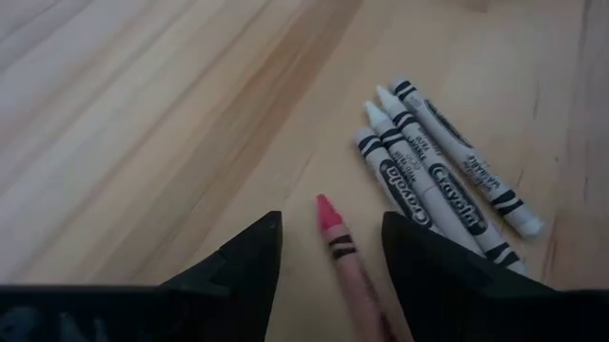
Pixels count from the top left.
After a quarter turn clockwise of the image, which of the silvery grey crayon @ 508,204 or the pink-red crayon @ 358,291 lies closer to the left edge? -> the pink-red crayon
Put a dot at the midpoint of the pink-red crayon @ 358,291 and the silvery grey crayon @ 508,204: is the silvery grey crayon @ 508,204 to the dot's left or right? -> right
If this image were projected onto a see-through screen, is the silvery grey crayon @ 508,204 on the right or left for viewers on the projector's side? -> right
